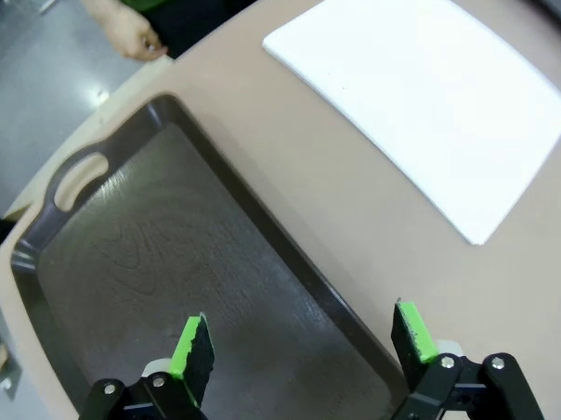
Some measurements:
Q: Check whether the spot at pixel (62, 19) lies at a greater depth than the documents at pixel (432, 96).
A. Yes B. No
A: A
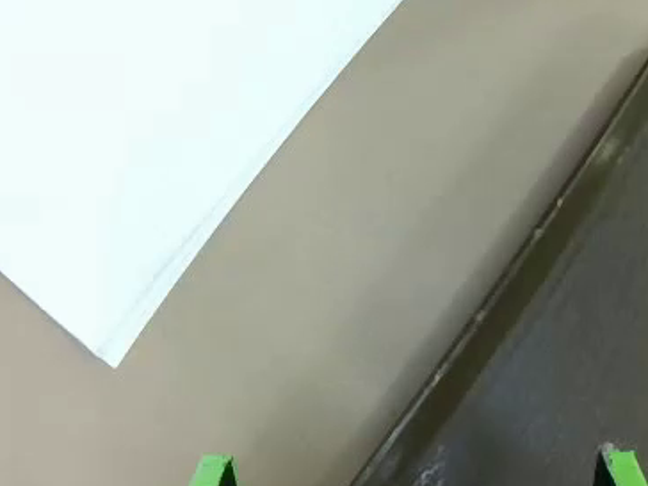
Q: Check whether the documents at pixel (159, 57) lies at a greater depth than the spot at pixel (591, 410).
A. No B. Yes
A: B
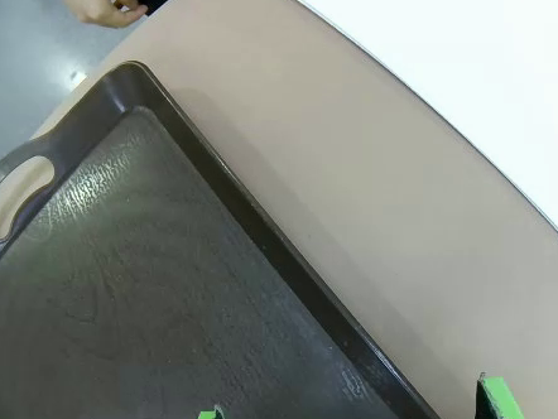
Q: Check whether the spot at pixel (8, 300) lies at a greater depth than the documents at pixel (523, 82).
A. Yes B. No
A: A
